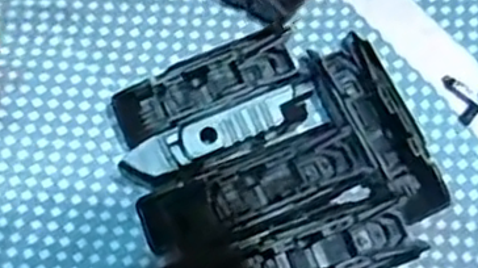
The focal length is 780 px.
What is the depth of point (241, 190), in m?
0.240
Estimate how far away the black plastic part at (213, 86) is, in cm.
26.8
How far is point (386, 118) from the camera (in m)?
0.257
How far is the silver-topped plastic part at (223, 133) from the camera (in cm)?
25.8
